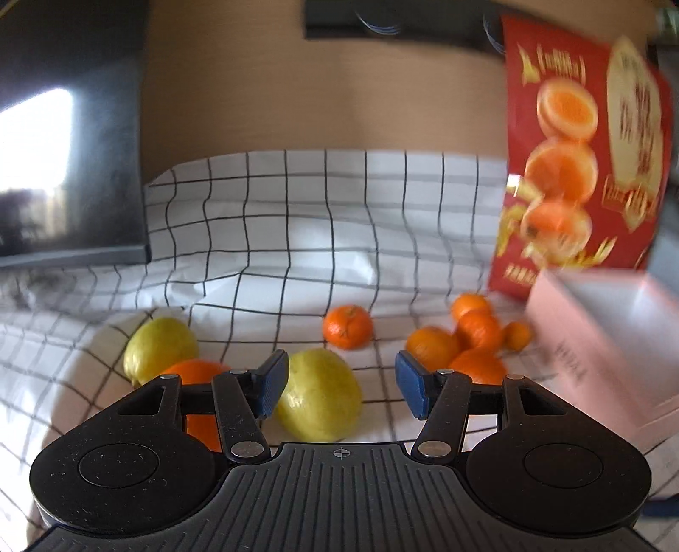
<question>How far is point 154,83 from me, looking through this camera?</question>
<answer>around 28.7cm</answer>
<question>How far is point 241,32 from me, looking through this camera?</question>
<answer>around 27.2cm</answer>
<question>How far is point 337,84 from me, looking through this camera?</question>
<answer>around 31.0cm</answer>
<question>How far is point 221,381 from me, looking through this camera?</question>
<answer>around 9.0cm</answer>
